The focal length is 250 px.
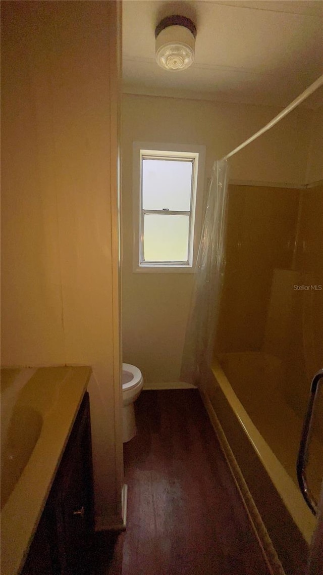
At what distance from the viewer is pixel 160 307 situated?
2.14 meters

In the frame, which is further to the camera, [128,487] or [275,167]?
[275,167]

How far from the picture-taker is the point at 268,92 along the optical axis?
70.0 inches

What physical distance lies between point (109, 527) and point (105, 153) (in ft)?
5.39

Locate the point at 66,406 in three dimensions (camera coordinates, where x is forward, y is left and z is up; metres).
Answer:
(0.79, 0.30, -0.37)

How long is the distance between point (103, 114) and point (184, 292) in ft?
4.92

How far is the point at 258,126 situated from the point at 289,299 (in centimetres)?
136

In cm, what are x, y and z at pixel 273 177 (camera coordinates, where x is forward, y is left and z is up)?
(197, -88, 87)

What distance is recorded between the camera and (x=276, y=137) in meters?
1.93

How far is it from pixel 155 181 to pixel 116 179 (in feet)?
4.32

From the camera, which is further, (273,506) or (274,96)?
(274,96)

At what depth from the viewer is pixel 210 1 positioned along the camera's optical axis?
112cm

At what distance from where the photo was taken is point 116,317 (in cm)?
98

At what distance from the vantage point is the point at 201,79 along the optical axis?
1.67 m

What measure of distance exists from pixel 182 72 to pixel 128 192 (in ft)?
2.69

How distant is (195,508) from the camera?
1312 mm

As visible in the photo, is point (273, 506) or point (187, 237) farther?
point (187, 237)

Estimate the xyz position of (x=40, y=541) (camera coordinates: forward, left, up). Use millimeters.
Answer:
(564, 273, -573)

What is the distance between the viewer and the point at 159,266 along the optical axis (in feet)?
6.84

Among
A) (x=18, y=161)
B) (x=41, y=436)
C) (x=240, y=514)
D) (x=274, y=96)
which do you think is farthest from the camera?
(x=274, y=96)

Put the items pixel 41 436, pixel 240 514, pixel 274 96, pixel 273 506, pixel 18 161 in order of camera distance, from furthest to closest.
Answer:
pixel 274 96, pixel 240 514, pixel 273 506, pixel 18 161, pixel 41 436

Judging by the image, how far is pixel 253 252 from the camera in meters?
2.04

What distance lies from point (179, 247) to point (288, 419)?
4.95ft
